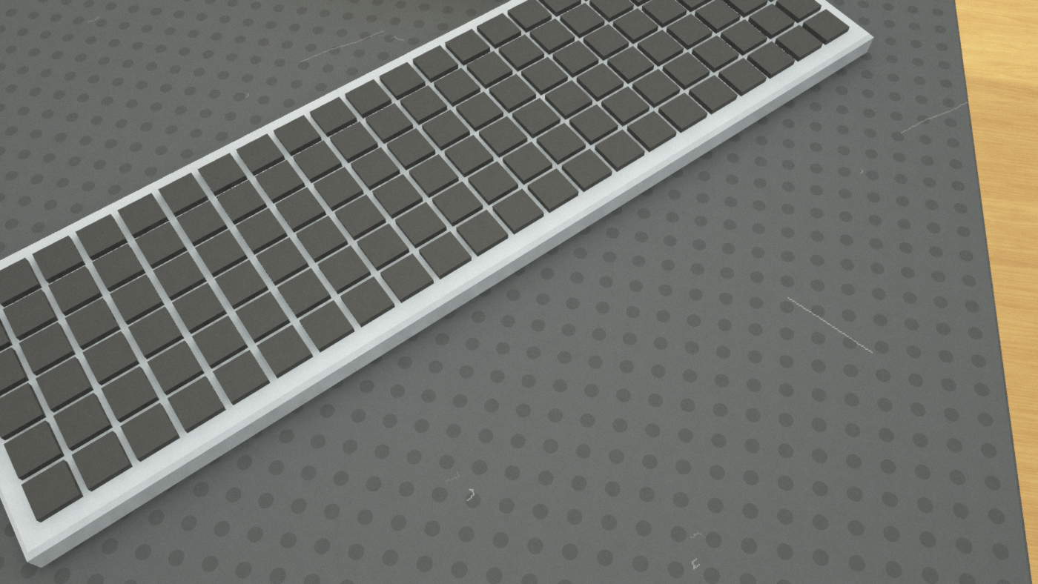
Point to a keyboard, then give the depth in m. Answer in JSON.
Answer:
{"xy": [357, 232], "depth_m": 0.355}

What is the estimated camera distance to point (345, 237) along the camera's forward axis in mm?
357

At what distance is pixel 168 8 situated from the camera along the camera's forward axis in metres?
0.448

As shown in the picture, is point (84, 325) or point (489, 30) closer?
point (84, 325)

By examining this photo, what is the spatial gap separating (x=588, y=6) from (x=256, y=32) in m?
0.175

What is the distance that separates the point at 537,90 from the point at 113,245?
201mm

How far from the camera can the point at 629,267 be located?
1.196 ft

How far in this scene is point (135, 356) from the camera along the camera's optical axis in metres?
0.328

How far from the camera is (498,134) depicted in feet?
1.249

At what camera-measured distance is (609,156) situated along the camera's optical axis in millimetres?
374

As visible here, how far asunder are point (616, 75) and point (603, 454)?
187 millimetres

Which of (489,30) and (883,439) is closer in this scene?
(883,439)

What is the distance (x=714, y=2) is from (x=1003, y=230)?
1.027 m

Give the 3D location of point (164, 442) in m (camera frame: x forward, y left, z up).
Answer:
(0.309, 0.132, -0.056)

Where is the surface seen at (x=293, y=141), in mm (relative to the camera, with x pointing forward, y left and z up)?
(380, 103, 69)

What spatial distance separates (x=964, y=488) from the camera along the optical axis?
315 mm

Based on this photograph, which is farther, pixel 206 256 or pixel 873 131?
pixel 873 131

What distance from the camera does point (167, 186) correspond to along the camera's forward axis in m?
0.368
